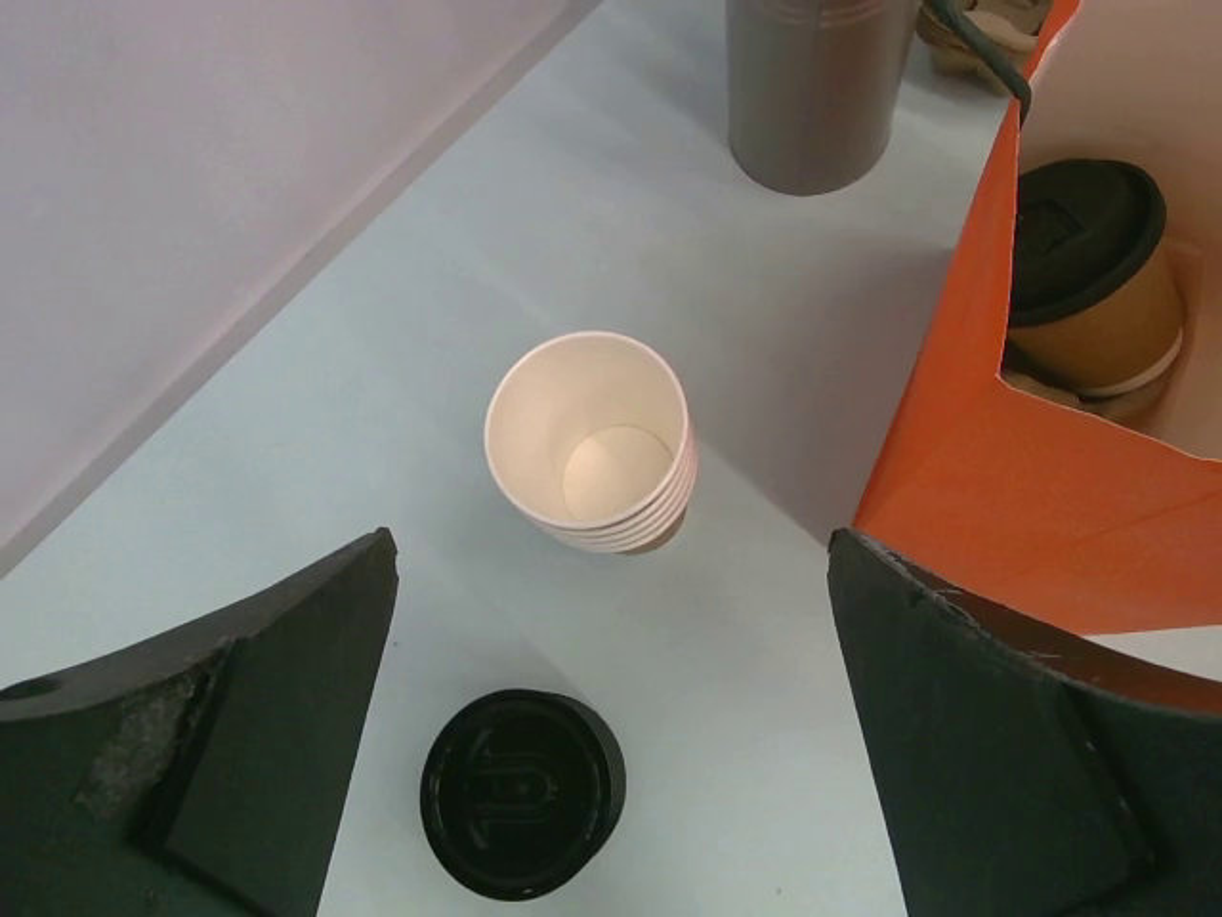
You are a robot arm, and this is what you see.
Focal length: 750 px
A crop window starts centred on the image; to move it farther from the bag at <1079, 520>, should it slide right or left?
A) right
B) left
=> B
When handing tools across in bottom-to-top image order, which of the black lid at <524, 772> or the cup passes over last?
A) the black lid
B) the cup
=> B
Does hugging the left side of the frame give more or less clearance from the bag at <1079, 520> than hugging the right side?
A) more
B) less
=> A
